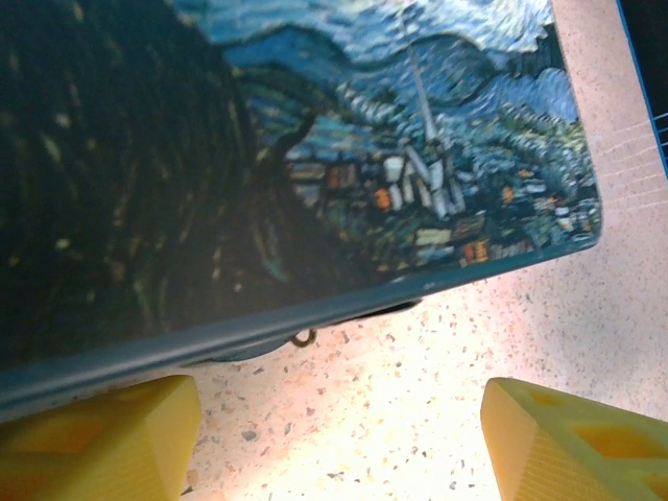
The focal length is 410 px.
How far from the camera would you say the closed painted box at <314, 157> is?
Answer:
The camera is 5.4 cm from the closed painted box at <314, 157>.
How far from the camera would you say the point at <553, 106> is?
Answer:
The camera is 10.3 cm from the point at <553, 106>.
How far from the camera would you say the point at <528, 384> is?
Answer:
The camera is 8.5 cm from the point at <528, 384>.
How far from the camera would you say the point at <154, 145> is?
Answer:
The camera is 4.2 cm from the point at <154, 145>.
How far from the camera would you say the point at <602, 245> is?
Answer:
The camera is 31.0 cm from the point at <602, 245>.
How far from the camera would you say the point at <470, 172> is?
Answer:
The camera is 7.4 cm from the point at <470, 172>.
